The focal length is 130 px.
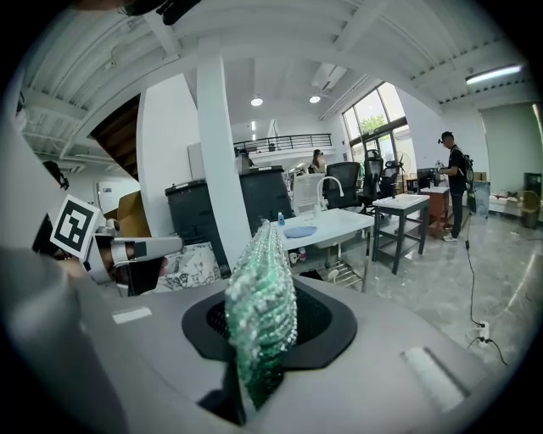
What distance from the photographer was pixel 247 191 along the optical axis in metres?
1.182

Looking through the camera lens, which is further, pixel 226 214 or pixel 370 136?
pixel 370 136

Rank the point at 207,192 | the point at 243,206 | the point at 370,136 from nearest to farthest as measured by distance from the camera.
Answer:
the point at 243,206, the point at 207,192, the point at 370,136

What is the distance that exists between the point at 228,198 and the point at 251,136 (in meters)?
6.424

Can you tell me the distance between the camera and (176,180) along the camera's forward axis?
1.557 meters

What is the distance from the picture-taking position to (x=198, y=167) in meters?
2.019

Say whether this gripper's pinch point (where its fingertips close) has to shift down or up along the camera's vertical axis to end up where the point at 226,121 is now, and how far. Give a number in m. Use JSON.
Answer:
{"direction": "up", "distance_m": 0.727}

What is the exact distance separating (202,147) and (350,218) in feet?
4.012

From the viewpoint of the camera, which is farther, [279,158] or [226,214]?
[279,158]

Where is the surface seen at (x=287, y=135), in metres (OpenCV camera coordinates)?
(0.771, -3.927, 5.976)

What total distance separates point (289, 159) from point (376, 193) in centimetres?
533.6

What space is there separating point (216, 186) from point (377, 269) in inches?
74.43

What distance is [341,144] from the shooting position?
5691 mm

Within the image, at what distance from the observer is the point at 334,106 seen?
470.7 centimetres

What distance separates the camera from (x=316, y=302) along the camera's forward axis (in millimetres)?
66

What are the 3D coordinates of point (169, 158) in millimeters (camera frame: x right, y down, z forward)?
(-1406, -723, 1401)

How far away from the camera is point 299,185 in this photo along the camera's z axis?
1.443m

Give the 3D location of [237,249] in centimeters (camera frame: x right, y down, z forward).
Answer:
(-26.9, 29.2, 94.4)

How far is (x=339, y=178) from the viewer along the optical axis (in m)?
1.508

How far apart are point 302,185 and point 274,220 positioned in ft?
1.783

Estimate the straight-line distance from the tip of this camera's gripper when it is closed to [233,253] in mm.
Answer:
929

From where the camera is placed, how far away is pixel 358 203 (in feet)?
5.165

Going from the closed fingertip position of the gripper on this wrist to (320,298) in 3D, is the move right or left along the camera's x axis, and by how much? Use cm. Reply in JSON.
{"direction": "right", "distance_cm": 3.6}

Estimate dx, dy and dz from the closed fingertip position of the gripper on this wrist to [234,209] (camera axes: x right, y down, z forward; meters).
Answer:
(-0.263, -0.067, 0.794)

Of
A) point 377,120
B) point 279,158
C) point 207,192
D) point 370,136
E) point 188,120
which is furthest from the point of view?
point 279,158

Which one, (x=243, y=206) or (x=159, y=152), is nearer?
(x=243, y=206)

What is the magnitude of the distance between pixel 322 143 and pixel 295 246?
735.4 centimetres
